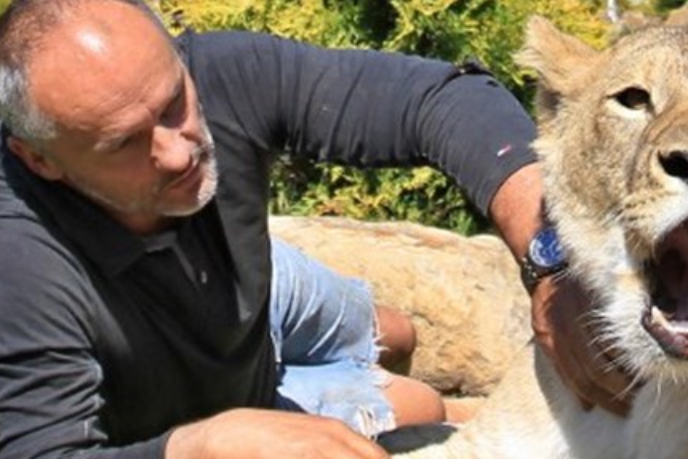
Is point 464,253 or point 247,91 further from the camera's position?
point 464,253

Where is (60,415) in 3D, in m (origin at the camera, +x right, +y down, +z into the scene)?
(-0.60, 0.39, 4.85)

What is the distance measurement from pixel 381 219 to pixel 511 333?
6.01 ft

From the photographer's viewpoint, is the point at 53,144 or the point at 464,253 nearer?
the point at 53,144

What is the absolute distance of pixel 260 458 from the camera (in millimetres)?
4522

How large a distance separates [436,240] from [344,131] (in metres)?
2.94

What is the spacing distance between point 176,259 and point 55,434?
1.81 feet

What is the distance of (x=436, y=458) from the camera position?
16.4 ft

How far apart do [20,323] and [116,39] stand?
0.63 meters

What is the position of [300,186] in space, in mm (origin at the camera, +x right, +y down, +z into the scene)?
(-194, -191, 10091)

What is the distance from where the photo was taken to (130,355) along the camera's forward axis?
5162 millimetres

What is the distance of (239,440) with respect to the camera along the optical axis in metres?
4.56

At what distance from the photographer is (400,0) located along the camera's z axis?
32.5 feet

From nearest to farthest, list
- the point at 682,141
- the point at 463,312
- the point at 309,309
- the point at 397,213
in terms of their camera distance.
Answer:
1. the point at 682,141
2. the point at 309,309
3. the point at 463,312
4. the point at 397,213

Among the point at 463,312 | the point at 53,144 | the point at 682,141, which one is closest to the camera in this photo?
the point at 682,141

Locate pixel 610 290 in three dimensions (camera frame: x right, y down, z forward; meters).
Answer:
(0.52, 0.12, 4.47)

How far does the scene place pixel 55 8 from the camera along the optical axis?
4.90 m

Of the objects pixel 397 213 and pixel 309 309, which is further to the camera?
pixel 397 213

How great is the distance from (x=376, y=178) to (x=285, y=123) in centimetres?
436

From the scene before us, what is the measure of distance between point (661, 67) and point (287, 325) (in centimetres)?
207

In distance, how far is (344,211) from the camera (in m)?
9.88

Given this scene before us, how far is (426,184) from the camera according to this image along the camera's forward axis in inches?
389

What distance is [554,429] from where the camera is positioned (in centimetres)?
492
